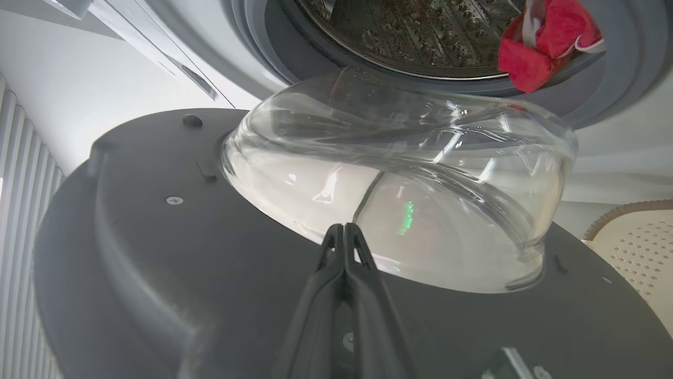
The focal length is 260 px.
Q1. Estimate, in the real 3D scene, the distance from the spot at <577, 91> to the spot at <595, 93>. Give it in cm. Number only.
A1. 2.0

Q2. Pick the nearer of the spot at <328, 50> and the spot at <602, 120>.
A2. spot at <602, 120>

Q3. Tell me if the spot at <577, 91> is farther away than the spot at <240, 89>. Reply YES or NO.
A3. NO

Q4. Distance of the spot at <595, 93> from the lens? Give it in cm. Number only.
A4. 23.0

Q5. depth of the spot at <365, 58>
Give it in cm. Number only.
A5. 31.8

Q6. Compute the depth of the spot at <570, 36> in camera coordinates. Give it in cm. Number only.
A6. 22.4

